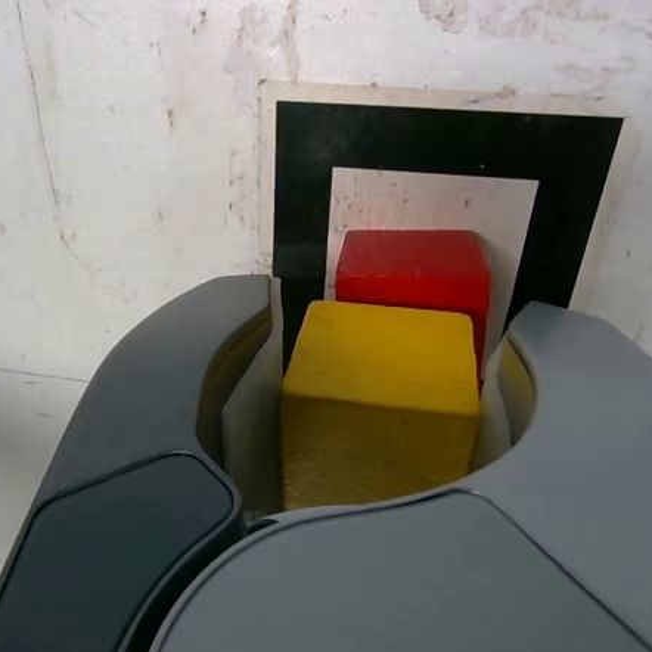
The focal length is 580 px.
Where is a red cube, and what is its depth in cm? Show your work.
Position in the image: (400, 269)
Edge pixels: (336, 283), (489, 302)
Apparent size = √((489 - 336)² + (302 - 283)²) = 154 px
Real size ≈ 3.9 cm
Depth = focal length · real size / apparent size = 580 · 3.9 / 154 = 14.7 cm
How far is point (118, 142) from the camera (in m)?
0.186
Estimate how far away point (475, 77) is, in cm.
15.7
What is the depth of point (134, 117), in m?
0.181
